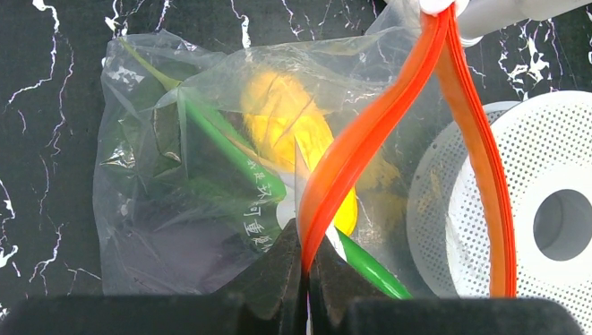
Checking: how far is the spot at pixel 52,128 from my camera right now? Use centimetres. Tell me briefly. The depth of the spot at pixel 52,128 is 28.3 centimetres.
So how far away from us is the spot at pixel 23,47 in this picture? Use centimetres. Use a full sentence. From where the picture was taken, the spot at pixel 23,47 is about 27.8 centimetres away.
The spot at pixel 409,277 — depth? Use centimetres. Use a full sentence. The spot at pixel 409,277 has a depth from the camera of 32.9 centimetres.
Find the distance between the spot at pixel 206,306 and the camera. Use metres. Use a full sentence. From the viewpoint of this photo, the spot at pixel 206,306 is 0.033 metres away.
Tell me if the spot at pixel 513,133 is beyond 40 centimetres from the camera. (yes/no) No.
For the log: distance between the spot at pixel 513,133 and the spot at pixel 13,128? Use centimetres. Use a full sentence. As the crow flies, the spot at pixel 513,133 to the spot at pixel 13,128 is 35.2 centimetres.
